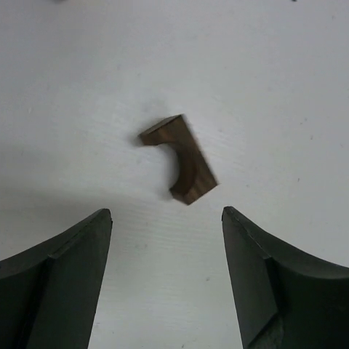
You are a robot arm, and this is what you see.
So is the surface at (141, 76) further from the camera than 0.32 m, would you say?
no

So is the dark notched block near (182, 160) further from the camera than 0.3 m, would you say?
no

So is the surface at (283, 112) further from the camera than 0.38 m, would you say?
no

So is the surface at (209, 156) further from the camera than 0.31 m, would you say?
no

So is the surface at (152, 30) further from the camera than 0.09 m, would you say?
yes

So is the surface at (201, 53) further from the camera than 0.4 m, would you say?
no

